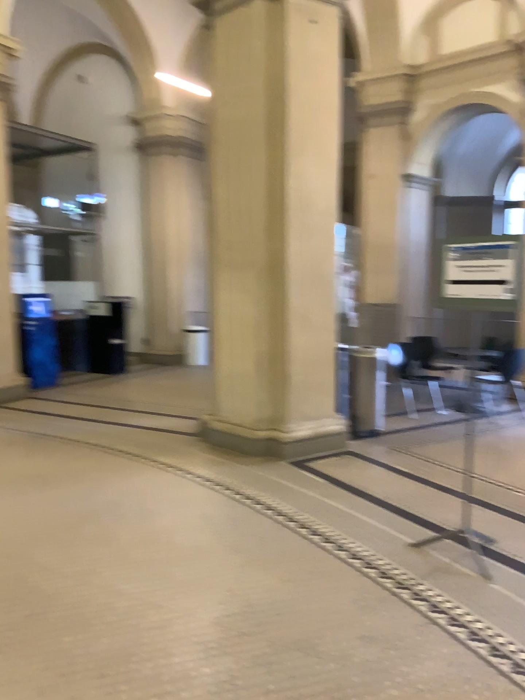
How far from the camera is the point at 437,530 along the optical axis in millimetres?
3678

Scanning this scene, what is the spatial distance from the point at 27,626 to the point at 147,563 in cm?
72

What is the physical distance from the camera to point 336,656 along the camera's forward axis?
8.08 ft

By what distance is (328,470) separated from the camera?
15.9ft

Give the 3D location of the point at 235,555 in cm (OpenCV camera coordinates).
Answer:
(-15, 121, 334)

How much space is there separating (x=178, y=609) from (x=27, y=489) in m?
2.08

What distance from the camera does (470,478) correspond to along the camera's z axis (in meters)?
4.58

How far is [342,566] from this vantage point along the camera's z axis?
322cm

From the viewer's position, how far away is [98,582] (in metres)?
3.04

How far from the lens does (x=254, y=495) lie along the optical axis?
14.1ft

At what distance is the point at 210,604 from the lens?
2.84 metres

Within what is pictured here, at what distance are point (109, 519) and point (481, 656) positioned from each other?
7.78 ft

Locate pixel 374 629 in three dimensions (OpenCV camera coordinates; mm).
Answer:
(511, 1295, 2646)

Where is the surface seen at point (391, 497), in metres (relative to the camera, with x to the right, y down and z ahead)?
(0.93, 1.12, 4.22)

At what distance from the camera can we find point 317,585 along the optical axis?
302 cm
